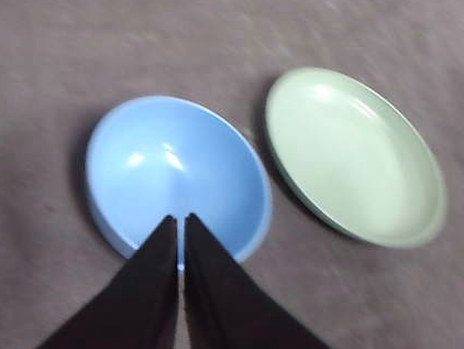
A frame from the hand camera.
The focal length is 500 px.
Horizontally speaking, is the green plate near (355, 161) right of the tool tip?
Yes.
Horizontally speaking, is the blue bowl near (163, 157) right of the tool tip?
No.
Question for the scene: gripper goes 54 cm ahead in its facing direction — is the green plate still beyond it?
No.
In the direction the fingers point, how far is the blue bowl ahead of the jaws? Report lengths in centimeters.
26 cm.
